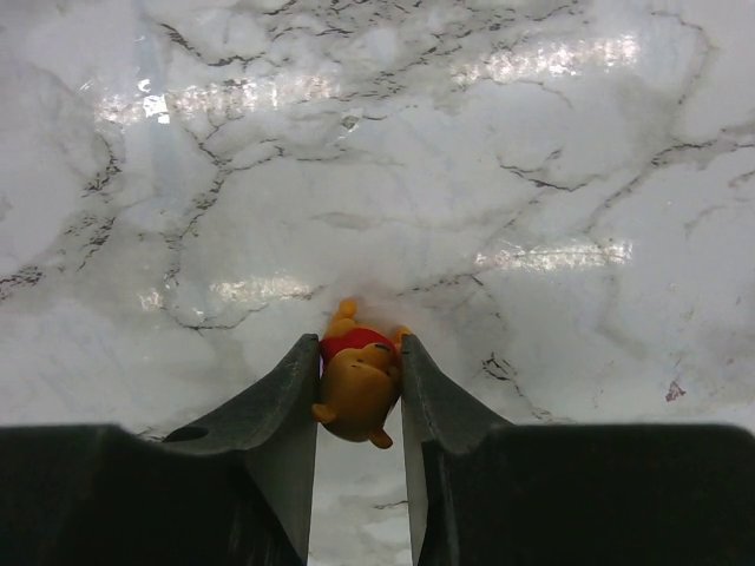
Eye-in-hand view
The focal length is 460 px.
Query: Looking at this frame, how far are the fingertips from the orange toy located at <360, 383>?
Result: 0.020 m
